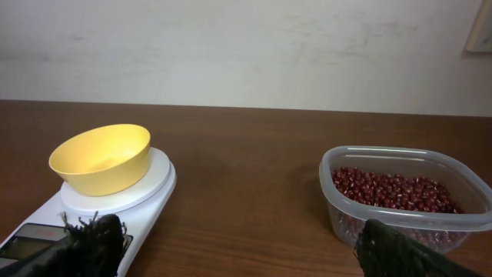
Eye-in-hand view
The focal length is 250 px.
The along-axis distance from the fingertips to the pale-yellow bowl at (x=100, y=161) works out to 24.3 cm.
Along where the gripper points, the separation between its tips and the white scale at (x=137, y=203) is 17.2 cm.
Relative to the gripper, the white scale is on the left.
The off-center distance of the pale-yellow bowl from the gripper centerline is 21.1 cm to the left.
